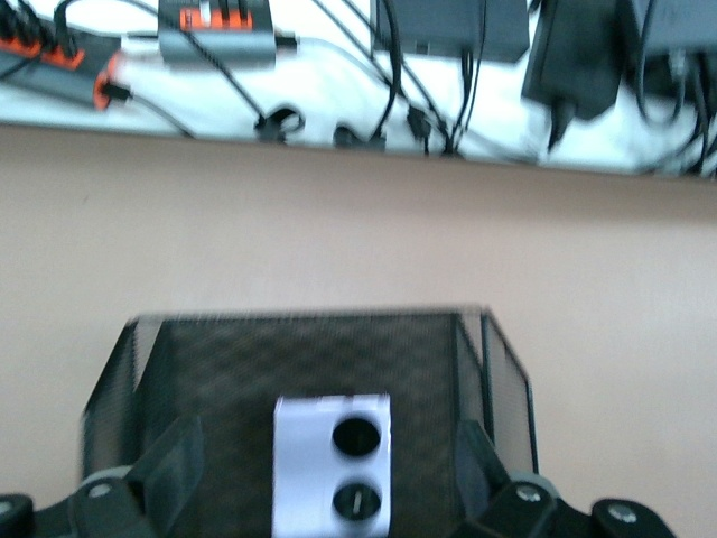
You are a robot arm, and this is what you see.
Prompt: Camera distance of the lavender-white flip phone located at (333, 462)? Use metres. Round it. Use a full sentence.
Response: From where the picture was taken, the lavender-white flip phone located at (333, 462) is about 0.27 m away.

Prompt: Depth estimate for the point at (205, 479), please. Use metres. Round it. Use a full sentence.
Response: The depth of the point at (205, 479) is 0.34 m.

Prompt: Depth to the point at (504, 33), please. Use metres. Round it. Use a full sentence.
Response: The distance between the camera and the point at (504, 33) comes out to 0.41 m.

